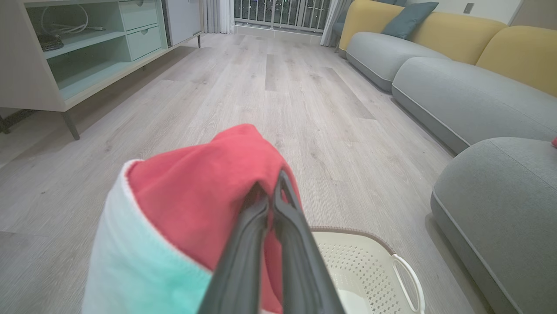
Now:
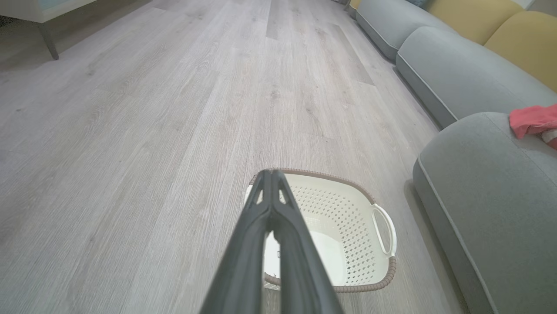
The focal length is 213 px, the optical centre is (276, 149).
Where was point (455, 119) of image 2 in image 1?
[464, 143]
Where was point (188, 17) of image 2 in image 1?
[194, 84]
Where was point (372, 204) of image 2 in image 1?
[392, 254]
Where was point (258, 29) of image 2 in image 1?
[257, 84]
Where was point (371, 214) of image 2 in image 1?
[392, 265]
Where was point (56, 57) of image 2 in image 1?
[77, 138]
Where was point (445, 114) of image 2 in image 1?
[453, 137]
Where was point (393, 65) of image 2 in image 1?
[391, 96]
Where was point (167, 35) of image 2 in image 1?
[176, 103]
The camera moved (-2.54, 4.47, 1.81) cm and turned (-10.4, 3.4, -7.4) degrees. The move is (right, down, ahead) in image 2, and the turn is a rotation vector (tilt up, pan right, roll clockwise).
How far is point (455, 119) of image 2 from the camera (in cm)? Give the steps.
Same point in image 1: (464, 143)
Lens distortion: too large to triangulate
Depth ≈ 103.6 cm
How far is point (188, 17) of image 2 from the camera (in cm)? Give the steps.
Same point in image 1: (194, 84)
Lens distortion: small
Without the rotation = (194, 84) rotated by (10.4, -3.4, 7.4) degrees = (184, 24)
Disparity in y = 24 − 17 = 7 px, too small to triangulate
Depth ≈ 138.4 cm
